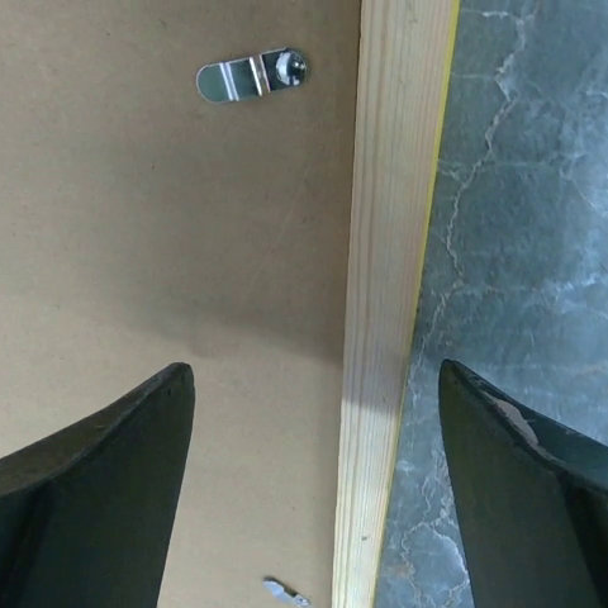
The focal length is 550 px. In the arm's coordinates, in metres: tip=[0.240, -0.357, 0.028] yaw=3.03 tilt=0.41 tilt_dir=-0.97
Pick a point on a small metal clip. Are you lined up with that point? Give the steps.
Small metal clip: at (240, 79)
Spot straight below the gripper: (318, 364)
Offset right in the image ≈ -0.014 m
Offset up in the image ≈ 0.076 m
Image right, in the arm's axes = (cos(yaw), sin(yaw)) = (cos(3.03), sin(3.03)) = (-0.994, 0.111)
Image up, in the arm's axes = (-sin(yaw), cos(yaw)) = (-0.111, -0.994)
Move = offset right × image right + offset up × image up = -0.014 × (-0.994, 0.111) + 0.076 × (-0.111, -0.994) = (0.005, -0.077) m
Target = tip + move = (0.240, -0.357) + (0.005, -0.077) = (0.245, -0.434) m
Length of the move = √(0.005² + (-0.077)²) = 0.077 m
Lined up (within 0.02 m)? 0.077 ≥ 0.02, so no
